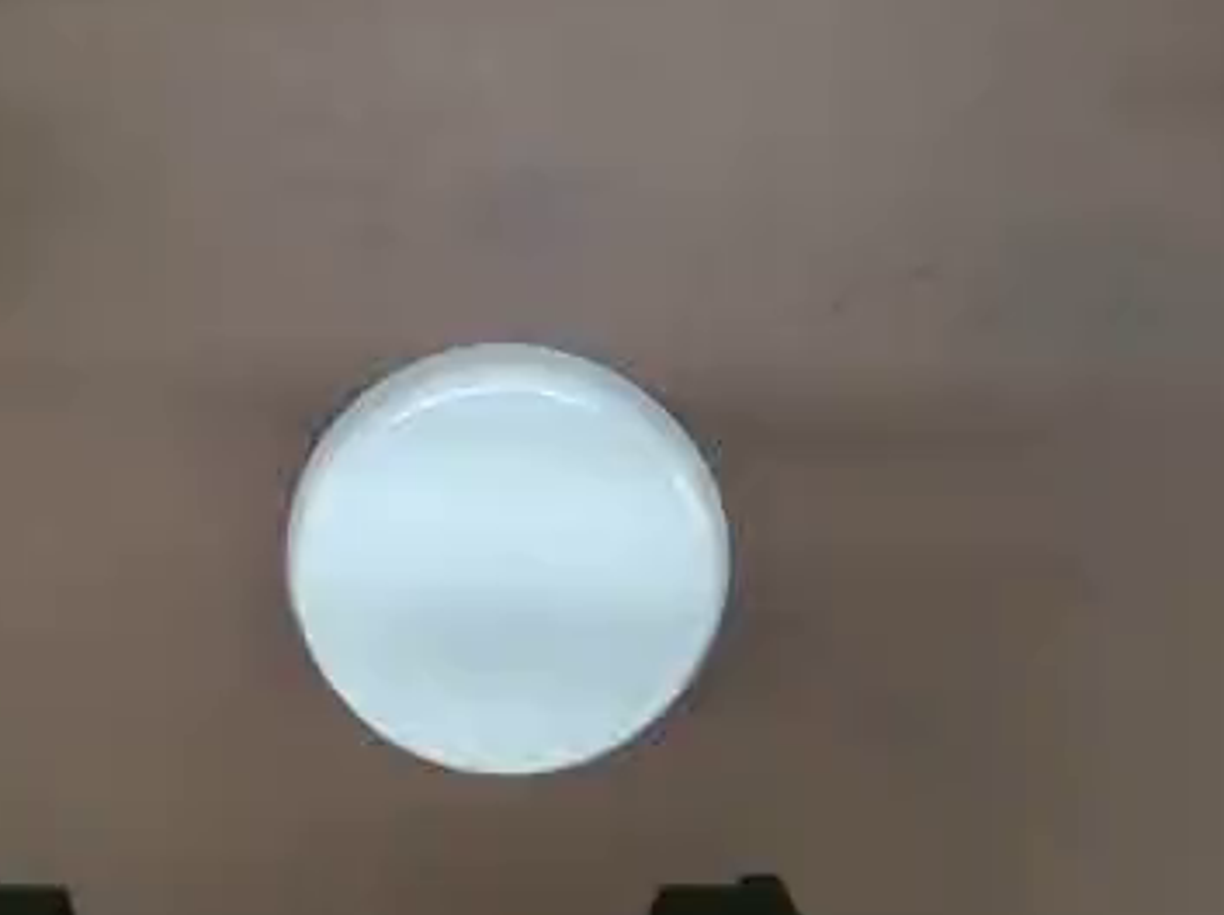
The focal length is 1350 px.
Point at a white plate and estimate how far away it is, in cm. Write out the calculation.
Position in the image: (511, 556)
Endpoints: (286, 559), (729, 559)
Apparent size = 729 - 286 = 443 px
True size ≈ 17.6 cm
Depth = focal length * true size / apparent size = 1350 * 17.6 / 443 = 53.6 cm
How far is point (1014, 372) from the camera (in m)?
0.526
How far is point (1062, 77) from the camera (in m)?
0.503
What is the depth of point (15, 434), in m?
0.569
